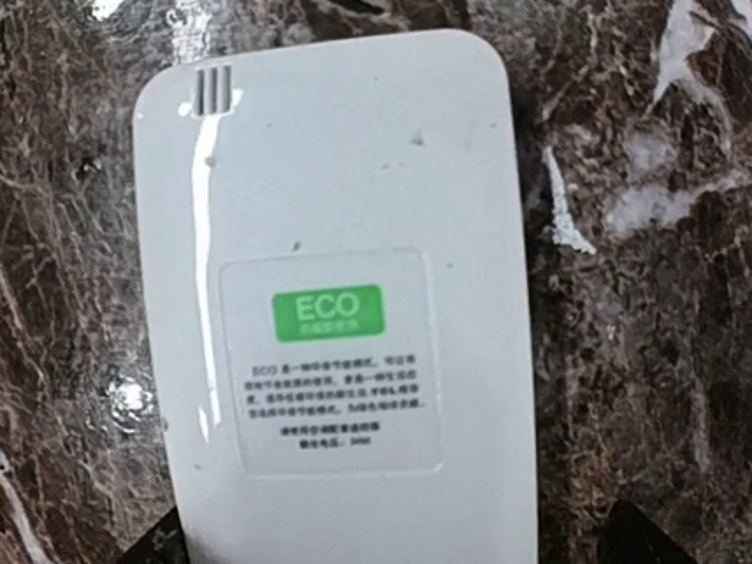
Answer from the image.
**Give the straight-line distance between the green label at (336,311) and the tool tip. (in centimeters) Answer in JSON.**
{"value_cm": 4.5}

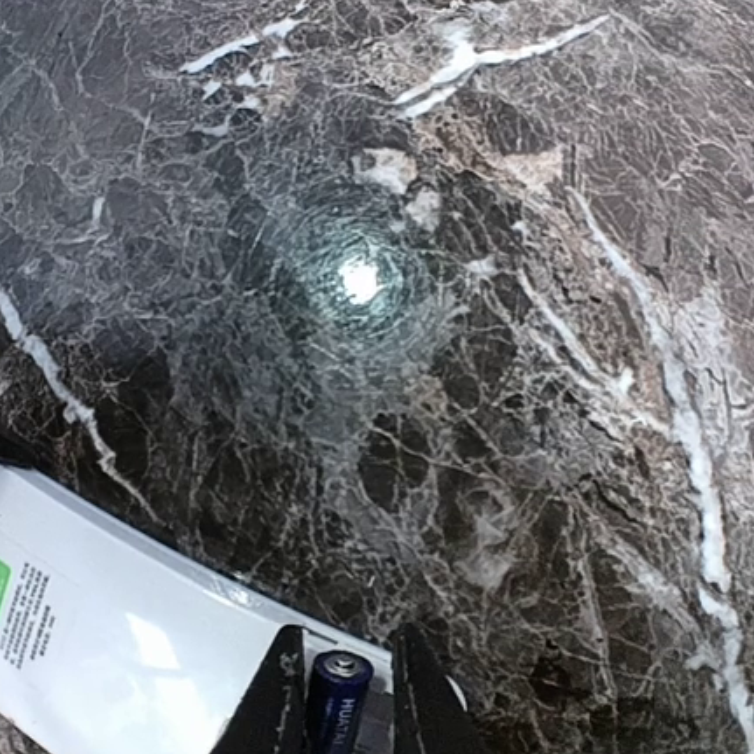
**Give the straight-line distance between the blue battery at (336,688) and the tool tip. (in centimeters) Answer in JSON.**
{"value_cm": 1.6}

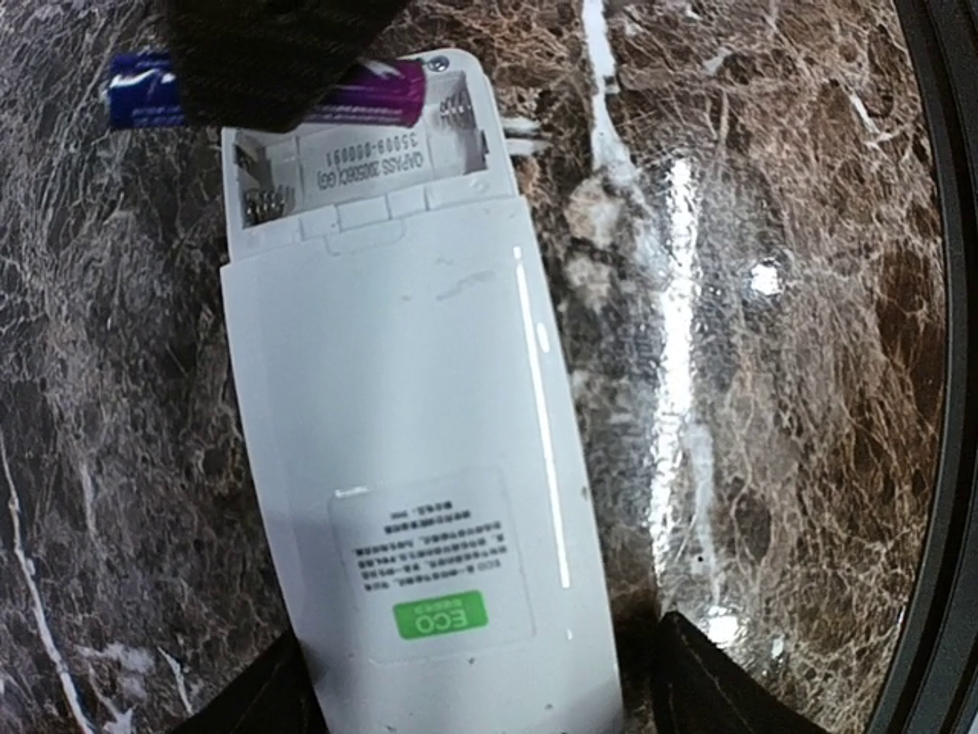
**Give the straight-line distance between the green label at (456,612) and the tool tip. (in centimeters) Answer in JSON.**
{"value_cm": 2.2}

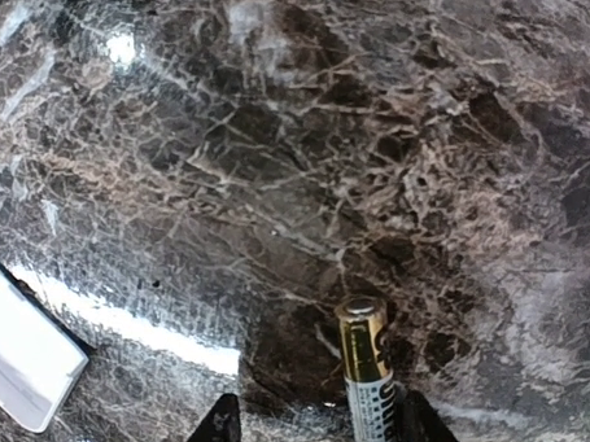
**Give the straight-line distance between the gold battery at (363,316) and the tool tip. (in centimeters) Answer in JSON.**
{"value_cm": 3.0}

